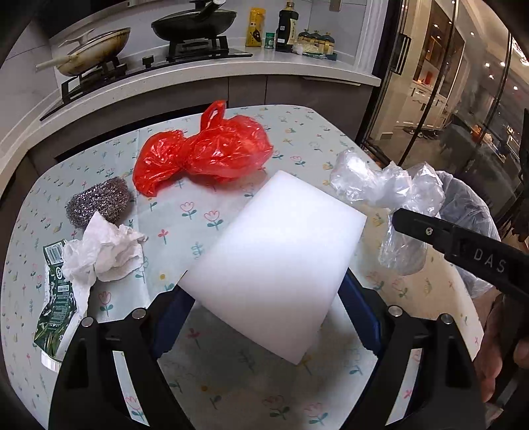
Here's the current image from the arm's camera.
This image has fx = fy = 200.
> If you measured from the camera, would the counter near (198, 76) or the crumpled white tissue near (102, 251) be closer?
The crumpled white tissue.
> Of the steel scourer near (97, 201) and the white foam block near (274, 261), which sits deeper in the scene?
The steel scourer.
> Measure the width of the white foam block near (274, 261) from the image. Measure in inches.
3 inches.
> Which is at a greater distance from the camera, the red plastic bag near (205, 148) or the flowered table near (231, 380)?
The red plastic bag.
